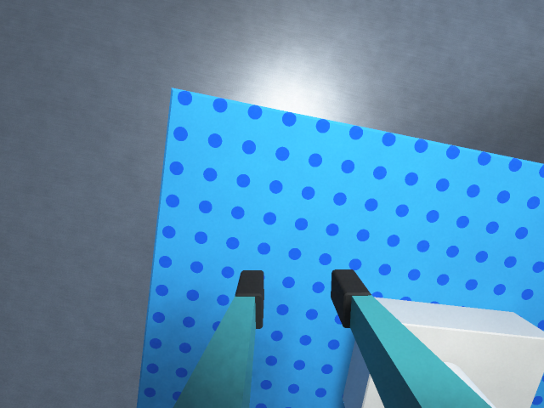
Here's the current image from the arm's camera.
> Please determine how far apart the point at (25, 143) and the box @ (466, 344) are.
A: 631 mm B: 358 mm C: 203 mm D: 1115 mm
D
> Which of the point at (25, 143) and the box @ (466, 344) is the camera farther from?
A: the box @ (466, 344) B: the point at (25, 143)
B
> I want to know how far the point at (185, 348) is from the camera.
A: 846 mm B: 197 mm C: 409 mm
B
